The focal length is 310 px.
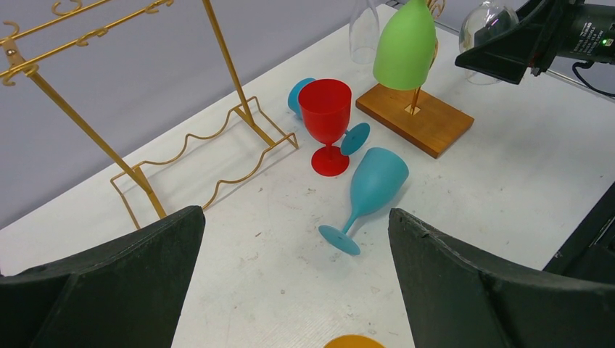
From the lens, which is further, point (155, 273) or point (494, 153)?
point (494, 153)

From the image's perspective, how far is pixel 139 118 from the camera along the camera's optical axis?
66.9cm

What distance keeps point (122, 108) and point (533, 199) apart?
790 millimetres

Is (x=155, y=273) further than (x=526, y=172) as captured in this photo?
No

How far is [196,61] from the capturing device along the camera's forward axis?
0.674m

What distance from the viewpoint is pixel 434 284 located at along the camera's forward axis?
9.6 cm

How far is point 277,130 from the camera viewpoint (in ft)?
2.246

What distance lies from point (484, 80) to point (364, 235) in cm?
29.1

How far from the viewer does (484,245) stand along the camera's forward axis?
0.502 meters

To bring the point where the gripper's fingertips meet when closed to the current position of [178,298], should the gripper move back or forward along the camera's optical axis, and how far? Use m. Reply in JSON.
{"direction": "back", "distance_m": 0.028}

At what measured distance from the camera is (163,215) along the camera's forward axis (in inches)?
21.54

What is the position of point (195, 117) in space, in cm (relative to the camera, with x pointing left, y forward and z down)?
(25.8, 73.3, -14.1)

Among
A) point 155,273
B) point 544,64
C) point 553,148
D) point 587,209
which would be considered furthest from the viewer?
point 553,148

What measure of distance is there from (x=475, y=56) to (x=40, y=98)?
68.3cm

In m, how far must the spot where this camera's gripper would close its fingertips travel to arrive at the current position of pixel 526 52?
0.370

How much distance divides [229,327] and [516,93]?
2.403 feet

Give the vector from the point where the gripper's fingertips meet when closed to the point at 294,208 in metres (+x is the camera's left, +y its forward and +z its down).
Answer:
(0.016, 0.425, 0.039)

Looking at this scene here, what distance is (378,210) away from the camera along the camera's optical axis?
0.554m

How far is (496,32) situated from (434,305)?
39.7 centimetres

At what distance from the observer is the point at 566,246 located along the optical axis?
488mm

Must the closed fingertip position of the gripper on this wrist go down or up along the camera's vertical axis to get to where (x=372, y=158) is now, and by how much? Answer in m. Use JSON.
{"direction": "up", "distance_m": 0.050}

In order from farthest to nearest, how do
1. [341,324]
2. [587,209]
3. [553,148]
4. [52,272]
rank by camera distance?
[553,148]
[587,209]
[341,324]
[52,272]

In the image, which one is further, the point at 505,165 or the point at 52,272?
the point at 505,165

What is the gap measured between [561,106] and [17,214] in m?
1.130

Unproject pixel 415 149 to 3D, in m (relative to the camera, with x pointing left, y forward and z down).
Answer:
(-0.216, 0.620, -0.056)

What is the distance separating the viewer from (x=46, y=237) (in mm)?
590

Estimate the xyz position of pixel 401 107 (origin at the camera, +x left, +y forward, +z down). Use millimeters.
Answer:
(-202, 660, -148)
